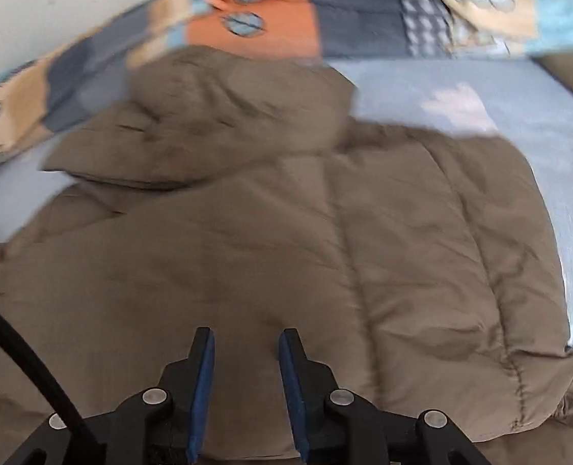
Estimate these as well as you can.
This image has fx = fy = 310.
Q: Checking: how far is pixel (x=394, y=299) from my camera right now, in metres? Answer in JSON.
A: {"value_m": 0.139}
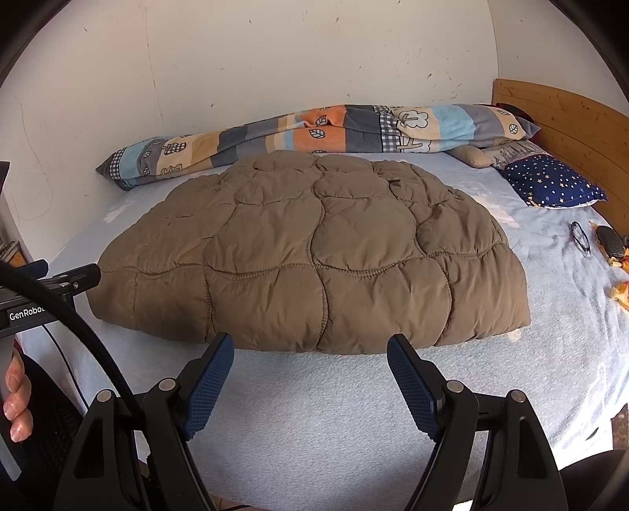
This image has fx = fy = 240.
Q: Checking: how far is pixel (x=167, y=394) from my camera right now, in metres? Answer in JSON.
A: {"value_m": 0.061}
